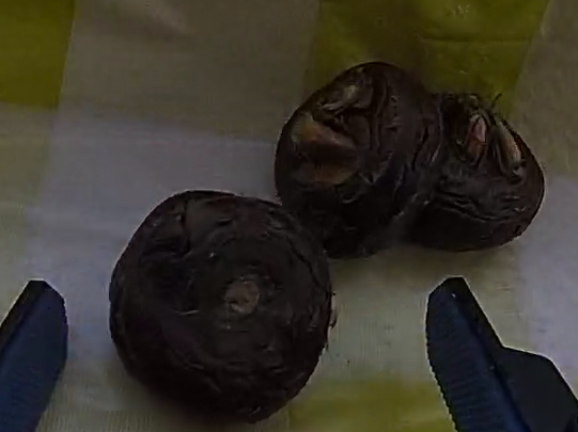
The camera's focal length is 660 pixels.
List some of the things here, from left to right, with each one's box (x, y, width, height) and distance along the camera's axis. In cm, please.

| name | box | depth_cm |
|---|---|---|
| dark brown dried bulb | [109, 191, 222, 230] | 10.8 |
| dark brown dried bulb | [275, 62, 167, 196] | 12.6 |
| dark brown dried bulb | [408, 93, 137, 158] | 13.7 |

